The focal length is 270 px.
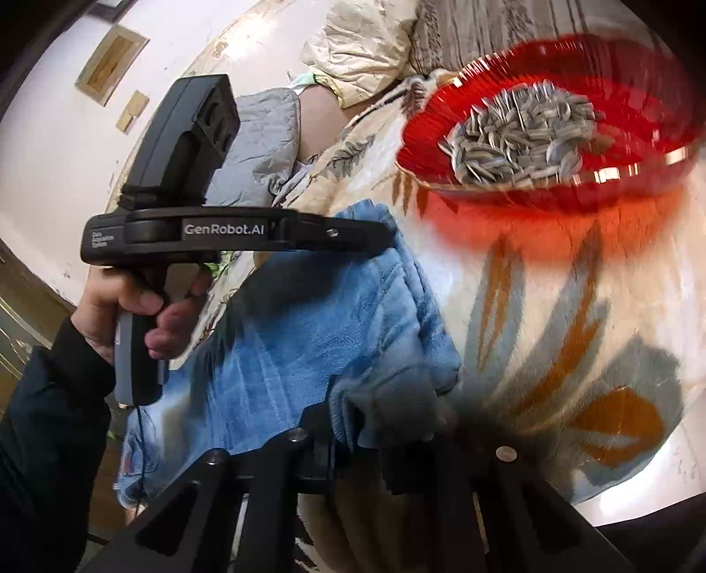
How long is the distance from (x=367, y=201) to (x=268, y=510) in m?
0.17

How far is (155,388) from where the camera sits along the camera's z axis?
0.440 ft

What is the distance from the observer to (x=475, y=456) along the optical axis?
0.216 ft

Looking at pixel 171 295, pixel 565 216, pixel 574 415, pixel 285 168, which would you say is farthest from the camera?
pixel 285 168

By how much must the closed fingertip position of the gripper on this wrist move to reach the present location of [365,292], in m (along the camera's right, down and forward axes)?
(0.003, -0.045, 0.002)

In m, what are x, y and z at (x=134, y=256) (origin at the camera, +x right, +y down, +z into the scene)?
(-0.091, -0.022, 0.081)

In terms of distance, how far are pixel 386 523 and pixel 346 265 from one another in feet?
0.42

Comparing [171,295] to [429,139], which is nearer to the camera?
[171,295]

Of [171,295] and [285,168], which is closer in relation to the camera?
[171,295]

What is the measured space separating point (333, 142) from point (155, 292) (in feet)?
2.02

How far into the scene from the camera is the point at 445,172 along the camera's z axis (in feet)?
0.47

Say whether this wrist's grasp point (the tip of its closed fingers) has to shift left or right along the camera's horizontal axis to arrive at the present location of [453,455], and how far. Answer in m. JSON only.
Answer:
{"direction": "right", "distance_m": 0.026}

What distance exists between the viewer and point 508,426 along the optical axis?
0.08m

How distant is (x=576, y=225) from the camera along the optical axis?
8.5 cm

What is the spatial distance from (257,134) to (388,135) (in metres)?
0.36

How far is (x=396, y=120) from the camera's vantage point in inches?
12.13

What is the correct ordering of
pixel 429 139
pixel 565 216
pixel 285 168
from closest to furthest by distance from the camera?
pixel 565 216, pixel 429 139, pixel 285 168

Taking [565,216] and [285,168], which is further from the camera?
[285,168]

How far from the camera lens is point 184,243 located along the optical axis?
0.09 m

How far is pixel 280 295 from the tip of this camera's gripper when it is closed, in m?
0.08

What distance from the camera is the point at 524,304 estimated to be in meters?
0.09

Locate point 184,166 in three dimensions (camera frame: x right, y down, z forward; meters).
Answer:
(-0.085, -0.071, 0.099)

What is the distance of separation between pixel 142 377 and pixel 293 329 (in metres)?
0.10

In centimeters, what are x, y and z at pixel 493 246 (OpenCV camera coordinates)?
(6.4, -3.0, 11.3)

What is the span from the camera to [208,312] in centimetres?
49.2

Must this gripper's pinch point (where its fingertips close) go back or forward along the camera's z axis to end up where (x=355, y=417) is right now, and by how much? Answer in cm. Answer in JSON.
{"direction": "back", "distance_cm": 4.0}

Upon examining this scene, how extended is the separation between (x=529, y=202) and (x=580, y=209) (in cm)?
2.4
